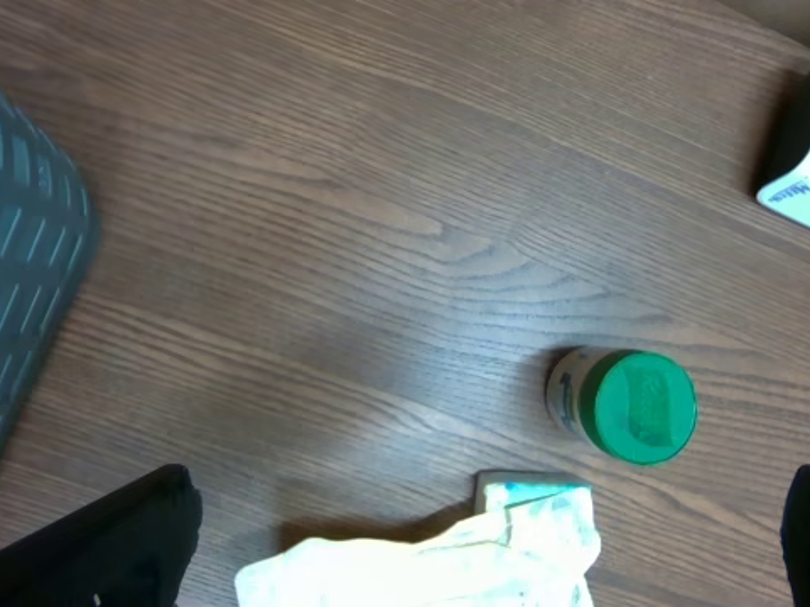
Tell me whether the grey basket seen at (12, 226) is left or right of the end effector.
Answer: left
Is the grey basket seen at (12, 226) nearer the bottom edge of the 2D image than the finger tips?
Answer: no
